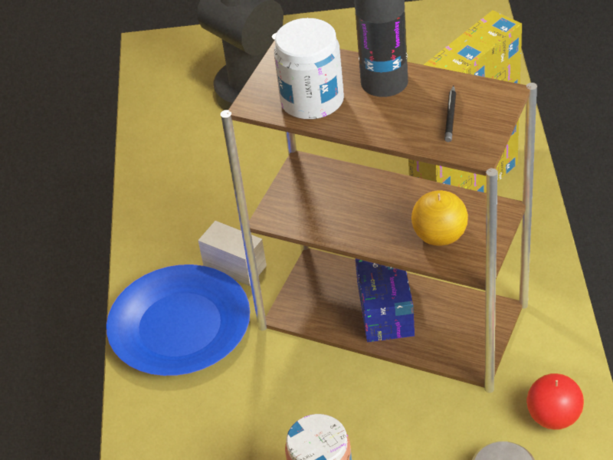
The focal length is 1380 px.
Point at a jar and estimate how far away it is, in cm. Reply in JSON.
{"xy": [308, 68], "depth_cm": 164.5}
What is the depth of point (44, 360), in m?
2.926
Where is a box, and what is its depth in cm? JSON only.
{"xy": [385, 301], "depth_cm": 193.9}
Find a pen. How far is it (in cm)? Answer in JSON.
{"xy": [450, 115], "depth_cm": 167.8}
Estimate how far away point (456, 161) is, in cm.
163.5
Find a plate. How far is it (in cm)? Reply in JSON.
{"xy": [178, 320], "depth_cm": 204.8}
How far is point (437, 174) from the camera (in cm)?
203.6
